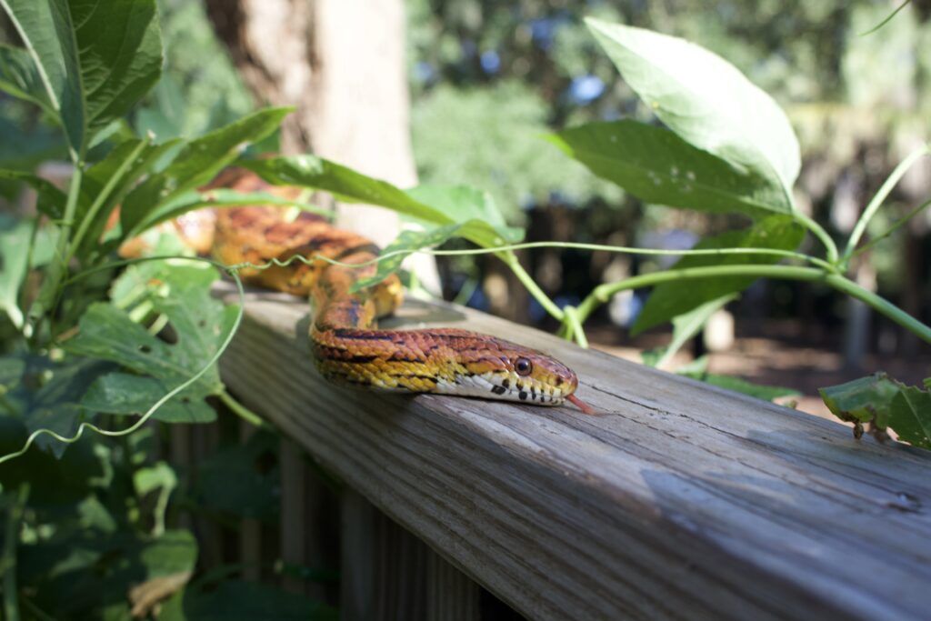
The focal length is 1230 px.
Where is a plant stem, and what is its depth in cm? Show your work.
Pixel: (59, 257)
Edge pixels: (35, 335), (79, 162)
Size in the image = √((79 − 35)² + (335 − 162)²) = 179 px
Real size ≈ 5.5 cm
Depth = focal length × real size ÷ size in the image = 1230 × 5.5 ÷ 179 = 37.8 cm
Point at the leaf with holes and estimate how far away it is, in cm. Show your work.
Pixel: (155, 351)
Edge pixels: (103, 411), (216, 273)
Size in the image = √((216 − 103)² + (411 − 273)²) = 178 px
Real size ≈ 5.4 cm
Depth = focal length × real size ÷ size in the image = 1230 × 5.4 ÷ 178 = 37.3 cm
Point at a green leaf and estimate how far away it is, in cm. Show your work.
Pixel: (388, 195)
Edge pixels: (240, 161), (514, 231)
Size in the image = √((514 − 240)² + (231 − 161)²) = 283 px
Real size ≈ 8.7 cm
Depth = focal length × real size ÷ size in the image = 1230 × 8.7 ÷ 283 = 37.8 cm
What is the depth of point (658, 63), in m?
0.352
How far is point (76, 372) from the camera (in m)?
0.386
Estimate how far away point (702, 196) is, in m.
0.373
